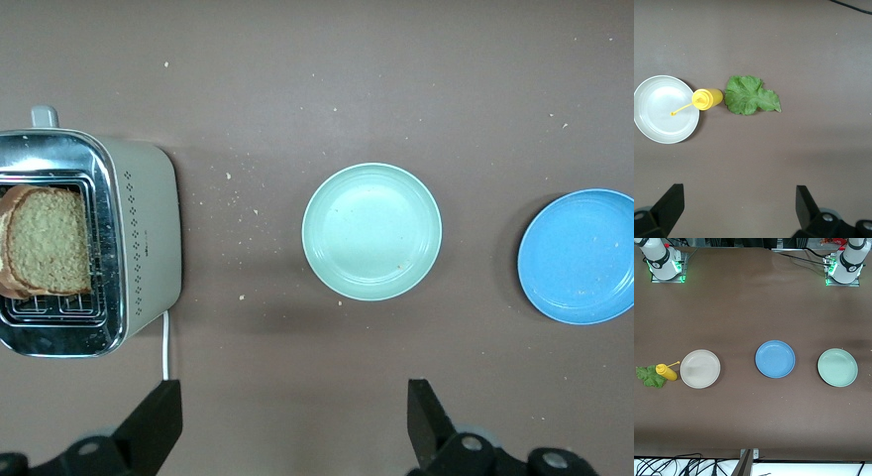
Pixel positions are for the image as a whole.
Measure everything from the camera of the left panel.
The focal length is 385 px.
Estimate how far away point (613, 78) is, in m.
0.526
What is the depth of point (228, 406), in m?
0.621
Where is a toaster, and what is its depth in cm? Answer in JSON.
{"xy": [145, 238], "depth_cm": 45.5}
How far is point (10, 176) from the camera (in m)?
0.385
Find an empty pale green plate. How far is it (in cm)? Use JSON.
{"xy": [372, 231], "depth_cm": 56.4}
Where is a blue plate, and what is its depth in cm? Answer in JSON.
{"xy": [583, 257], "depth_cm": 55.8}
